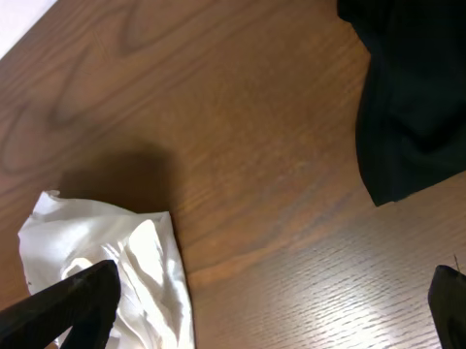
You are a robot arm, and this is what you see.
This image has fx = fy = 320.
The separation between the fingertips and the white garment at x=78, y=232 measures 26.7 cm.
